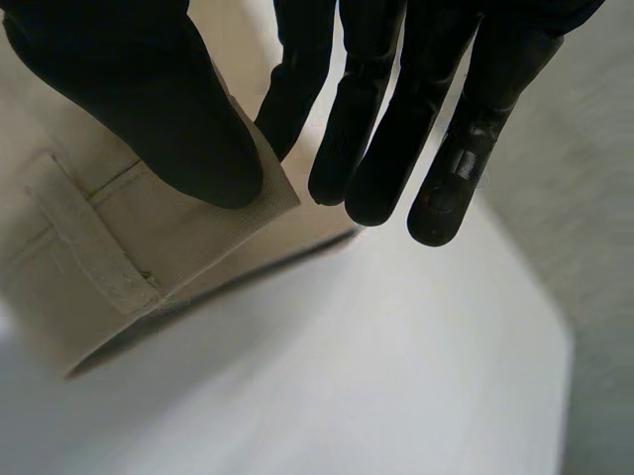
Depth of the spot at 536,379 from the viewer? In cm, please. 50.9 cm
Depth of the spot at 46,451 from the viewer? In cm, please. 16.6 cm
Depth of the spot at 571,351 from the viewer? In cm, please. 66.0 cm
Depth of the spot at 201,293 from the viewer? In cm, please. 25.1 cm
Depth of the spot at 553,231 from the viewer? In cm, please. 62.5 cm
